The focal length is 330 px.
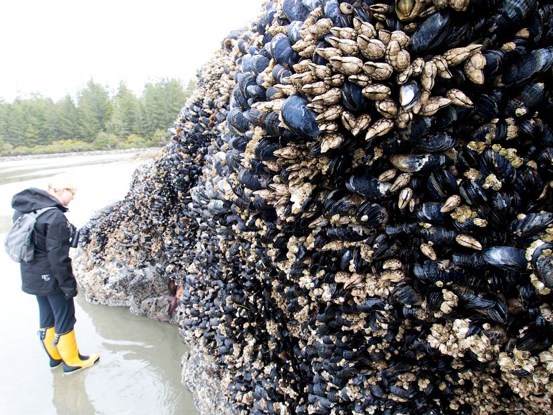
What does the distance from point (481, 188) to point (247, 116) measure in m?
0.88

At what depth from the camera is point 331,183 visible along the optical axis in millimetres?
1343

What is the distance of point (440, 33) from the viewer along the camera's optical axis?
102 cm

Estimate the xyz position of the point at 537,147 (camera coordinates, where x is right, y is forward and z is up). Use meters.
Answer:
(0.81, 1.07, 0.19)

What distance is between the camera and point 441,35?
1.03 metres

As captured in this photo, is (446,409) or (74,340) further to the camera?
(74,340)

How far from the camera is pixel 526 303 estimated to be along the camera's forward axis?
3.71 feet

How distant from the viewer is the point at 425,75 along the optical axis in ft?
3.42

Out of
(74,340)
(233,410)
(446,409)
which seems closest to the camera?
(446,409)

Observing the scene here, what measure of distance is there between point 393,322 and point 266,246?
676 mm

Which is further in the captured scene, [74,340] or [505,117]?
[74,340]

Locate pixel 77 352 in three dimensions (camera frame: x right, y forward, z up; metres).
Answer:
(-2.15, 3.50, -1.56)

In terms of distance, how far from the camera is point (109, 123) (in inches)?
2070

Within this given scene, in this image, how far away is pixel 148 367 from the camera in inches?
136

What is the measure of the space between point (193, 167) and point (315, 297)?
200 cm

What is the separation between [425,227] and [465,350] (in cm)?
49

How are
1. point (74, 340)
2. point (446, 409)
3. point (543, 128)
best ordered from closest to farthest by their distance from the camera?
point (543, 128)
point (446, 409)
point (74, 340)

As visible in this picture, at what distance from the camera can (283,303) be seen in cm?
206

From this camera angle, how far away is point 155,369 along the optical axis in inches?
135

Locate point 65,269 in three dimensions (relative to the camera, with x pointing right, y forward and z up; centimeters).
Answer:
(-214, 329, -63)

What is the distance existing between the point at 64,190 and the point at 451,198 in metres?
3.67

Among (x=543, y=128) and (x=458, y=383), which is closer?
(x=543, y=128)

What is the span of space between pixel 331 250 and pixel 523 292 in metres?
0.68
